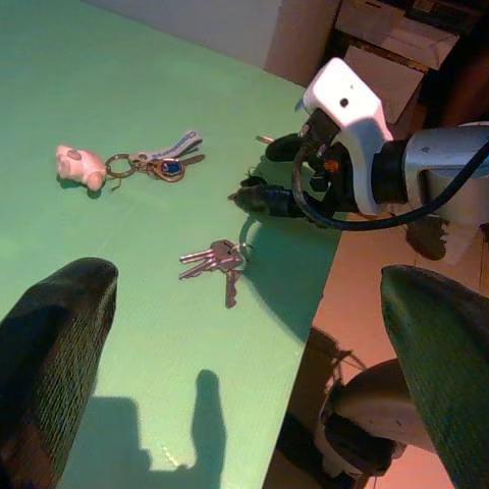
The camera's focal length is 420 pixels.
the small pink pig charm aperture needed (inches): 1.0
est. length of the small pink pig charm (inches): 1.6
